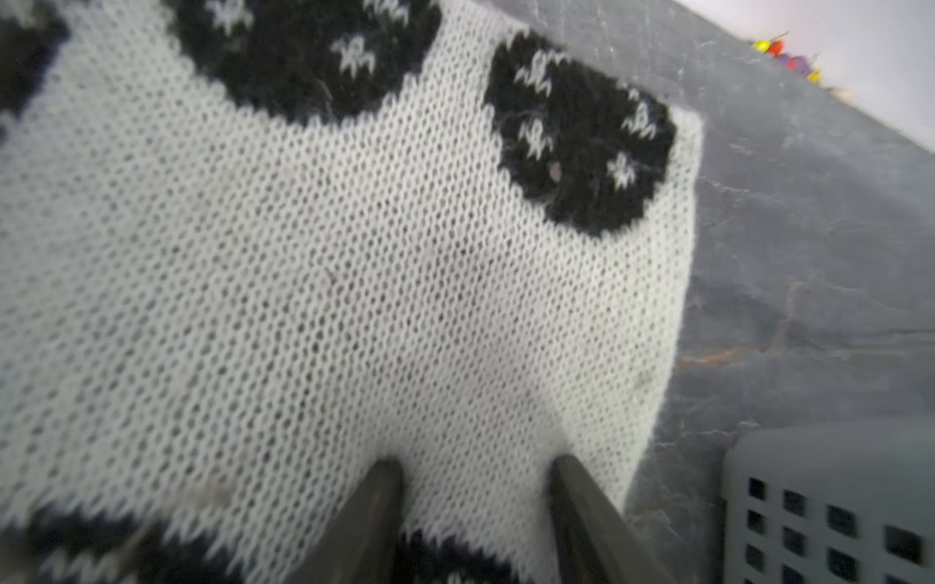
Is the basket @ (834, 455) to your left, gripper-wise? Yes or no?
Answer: no
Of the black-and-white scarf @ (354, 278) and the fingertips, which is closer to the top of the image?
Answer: the black-and-white scarf @ (354, 278)
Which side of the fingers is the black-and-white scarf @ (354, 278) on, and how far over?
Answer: left by 3.0 cm
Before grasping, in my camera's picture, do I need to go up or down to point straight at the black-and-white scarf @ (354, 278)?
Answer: up
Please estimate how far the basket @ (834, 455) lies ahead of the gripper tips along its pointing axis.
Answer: 0.7 cm
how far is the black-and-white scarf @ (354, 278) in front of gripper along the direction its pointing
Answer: 1.5 cm
